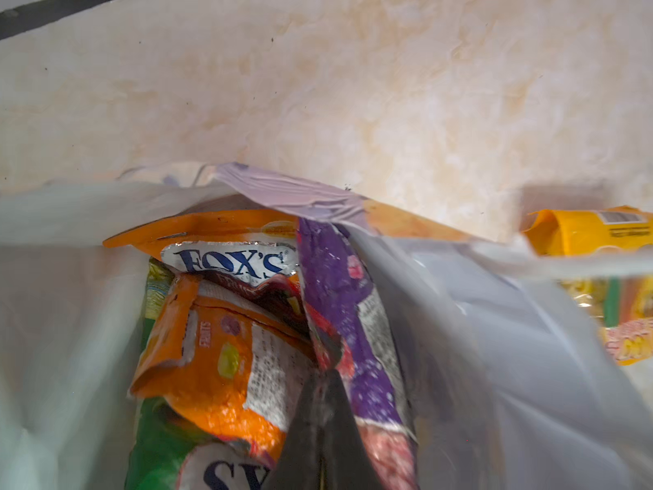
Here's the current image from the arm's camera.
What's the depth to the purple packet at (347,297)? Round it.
It's 5 in away.

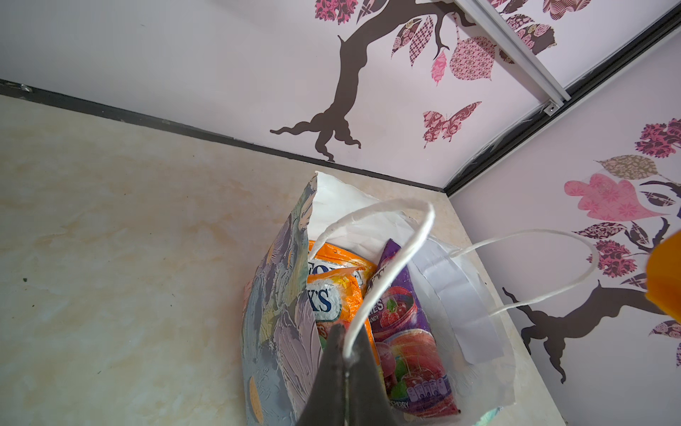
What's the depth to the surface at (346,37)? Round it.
It's 18 in away.

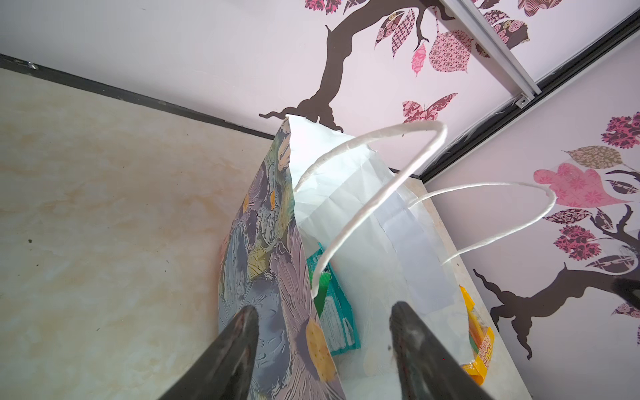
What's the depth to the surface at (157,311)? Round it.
It's 11 in away.

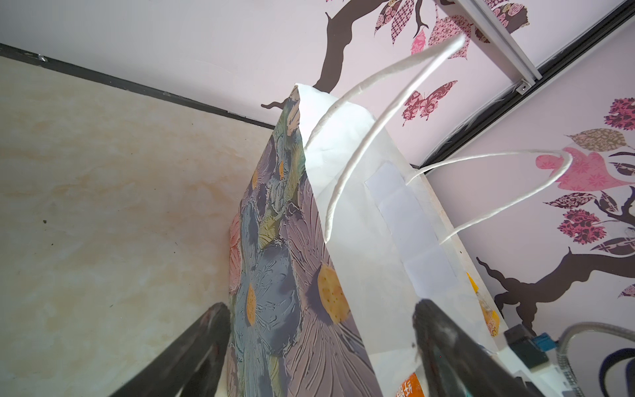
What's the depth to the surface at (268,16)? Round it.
It's 17 in away.

